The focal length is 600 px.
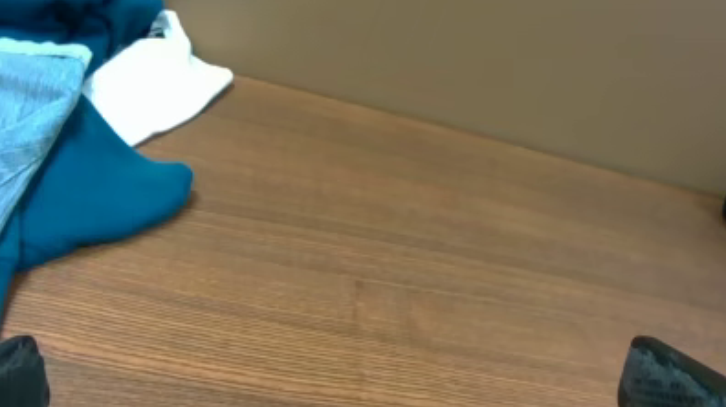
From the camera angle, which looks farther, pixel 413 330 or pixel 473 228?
pixel 473 228

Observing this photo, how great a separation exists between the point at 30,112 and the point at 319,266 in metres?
0.21

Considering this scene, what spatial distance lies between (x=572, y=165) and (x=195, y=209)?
454 millimetres

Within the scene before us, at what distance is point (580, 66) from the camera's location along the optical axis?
2.048 ft

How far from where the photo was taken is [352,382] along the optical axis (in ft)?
1.08

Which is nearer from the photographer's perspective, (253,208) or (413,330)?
(413,330)

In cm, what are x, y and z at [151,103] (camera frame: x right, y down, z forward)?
(-17.4, -8.2, 47.6)

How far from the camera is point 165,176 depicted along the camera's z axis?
0.40 metres

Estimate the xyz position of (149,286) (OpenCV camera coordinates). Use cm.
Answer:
(-12.1, 4.7, 33.5)

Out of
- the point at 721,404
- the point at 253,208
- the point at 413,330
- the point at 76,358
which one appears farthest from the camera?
the point at 253,208

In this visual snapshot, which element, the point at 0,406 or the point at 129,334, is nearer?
the point at 0,406

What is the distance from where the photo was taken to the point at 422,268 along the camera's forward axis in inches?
17.07

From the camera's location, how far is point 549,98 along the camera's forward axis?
645 mm

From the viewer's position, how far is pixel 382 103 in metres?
0.64

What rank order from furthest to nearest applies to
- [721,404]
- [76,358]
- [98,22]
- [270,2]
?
[270,2]
[98,22]
[76,358]
[721,404]

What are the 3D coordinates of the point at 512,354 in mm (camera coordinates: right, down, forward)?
(94, 95, 390)

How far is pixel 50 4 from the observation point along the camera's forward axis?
0.46 meters

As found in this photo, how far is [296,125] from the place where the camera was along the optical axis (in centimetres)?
55.1

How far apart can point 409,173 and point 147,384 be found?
0.32 meters

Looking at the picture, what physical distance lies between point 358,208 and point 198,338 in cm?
18.6

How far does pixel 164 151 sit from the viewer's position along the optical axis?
44.8 centimetres

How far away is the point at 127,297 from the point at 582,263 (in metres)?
0.36

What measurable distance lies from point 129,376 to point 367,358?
12.9 centimetres
